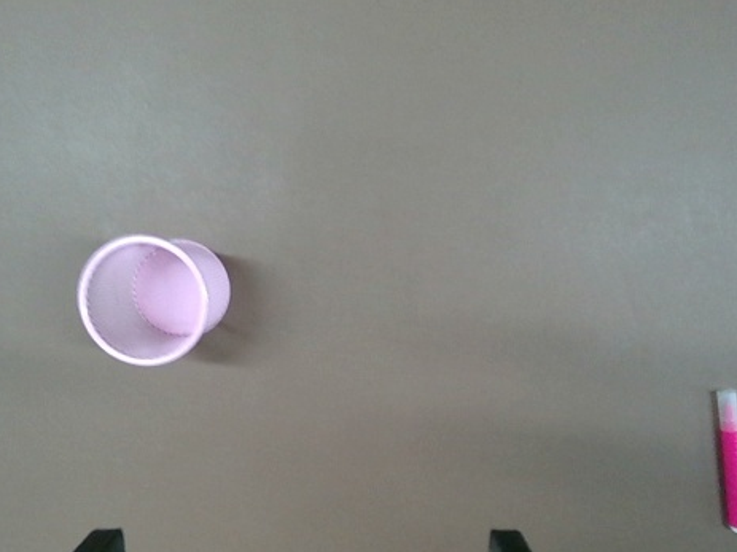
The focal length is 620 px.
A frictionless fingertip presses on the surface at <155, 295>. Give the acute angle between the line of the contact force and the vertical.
~3°
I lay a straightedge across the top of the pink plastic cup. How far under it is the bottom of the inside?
~9.5 centimetres
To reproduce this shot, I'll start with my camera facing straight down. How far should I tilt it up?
~5°
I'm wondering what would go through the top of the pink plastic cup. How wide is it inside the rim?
~8.3 centimetres
